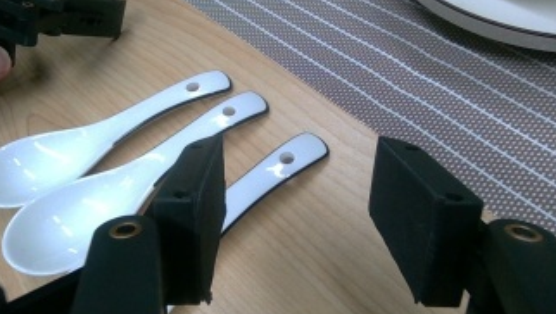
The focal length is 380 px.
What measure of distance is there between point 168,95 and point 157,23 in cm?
7.2

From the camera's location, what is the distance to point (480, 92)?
6.95 inches

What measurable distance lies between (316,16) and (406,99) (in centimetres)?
7.5

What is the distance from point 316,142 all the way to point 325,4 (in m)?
0.094

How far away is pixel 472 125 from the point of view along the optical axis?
170 mm

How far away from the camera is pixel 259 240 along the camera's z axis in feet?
0.533

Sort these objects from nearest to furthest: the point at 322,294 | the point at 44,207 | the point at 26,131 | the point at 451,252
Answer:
the point at 451,252 → the point at 322,294 → the point at 44,207 → the point at 26,131

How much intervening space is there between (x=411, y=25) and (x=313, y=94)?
6.6cm

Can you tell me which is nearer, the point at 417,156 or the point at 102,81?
the point at 417,156

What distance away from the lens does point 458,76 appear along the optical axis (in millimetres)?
182

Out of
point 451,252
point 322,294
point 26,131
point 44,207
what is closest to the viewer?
point 451,252

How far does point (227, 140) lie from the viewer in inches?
7.43

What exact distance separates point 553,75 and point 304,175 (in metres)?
0.122

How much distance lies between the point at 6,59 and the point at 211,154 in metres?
0.182

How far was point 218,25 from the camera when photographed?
228mm

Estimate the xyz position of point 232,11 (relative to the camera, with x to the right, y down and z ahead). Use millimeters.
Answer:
(-29, -91, 231)

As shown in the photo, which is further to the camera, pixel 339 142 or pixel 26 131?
pixel 26 131

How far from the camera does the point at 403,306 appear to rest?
0.467 feet

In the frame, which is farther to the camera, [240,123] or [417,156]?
[240,123]

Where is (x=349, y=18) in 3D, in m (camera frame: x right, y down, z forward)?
(0.040, -0.078, 0.211)

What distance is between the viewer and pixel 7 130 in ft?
0.718

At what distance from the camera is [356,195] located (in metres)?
0.164

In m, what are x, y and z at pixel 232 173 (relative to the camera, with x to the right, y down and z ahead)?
(-0.022, 0.008, 0.180)
